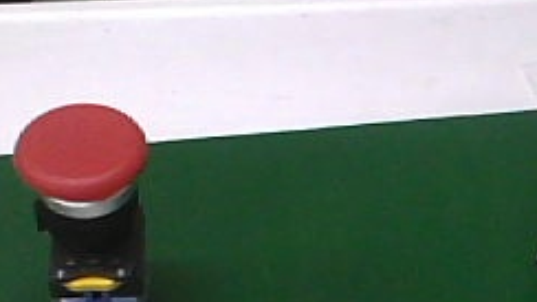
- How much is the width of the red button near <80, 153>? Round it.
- 4 cm
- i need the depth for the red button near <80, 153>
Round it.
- 30 cm
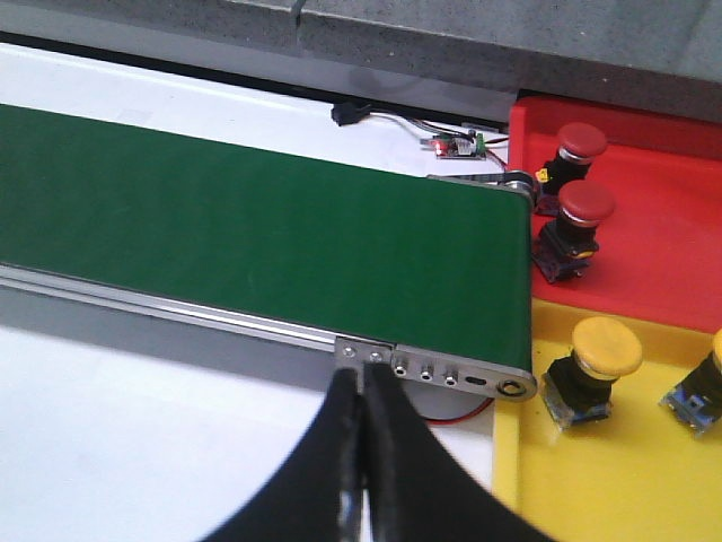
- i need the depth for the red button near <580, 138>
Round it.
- 43 cm
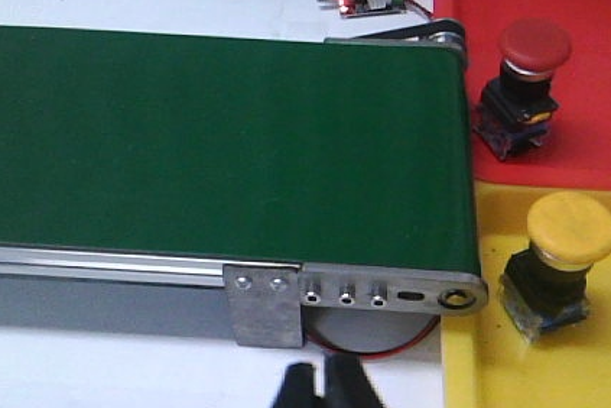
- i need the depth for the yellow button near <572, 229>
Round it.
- 30 cm
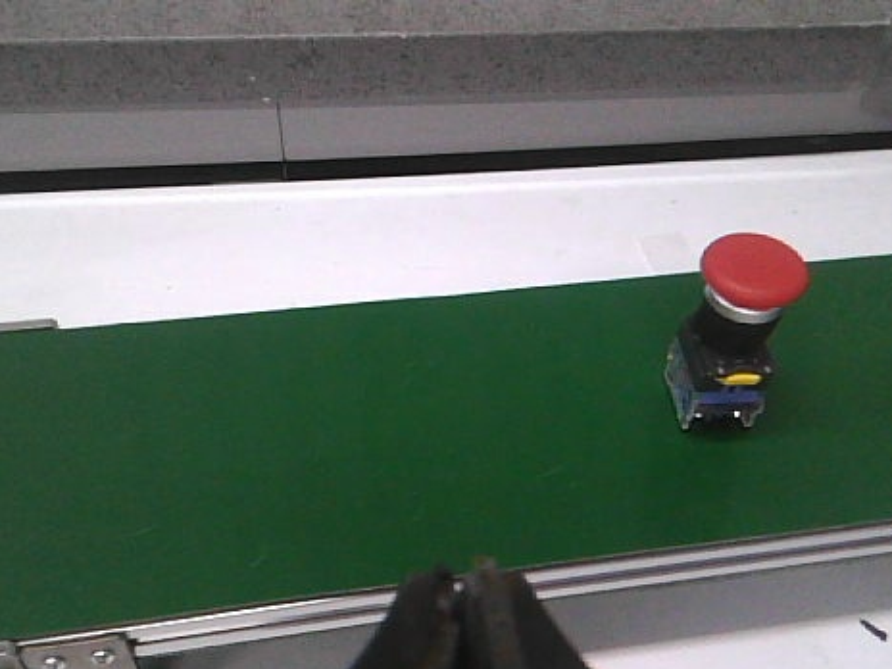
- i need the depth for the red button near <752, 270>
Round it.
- 33 cm
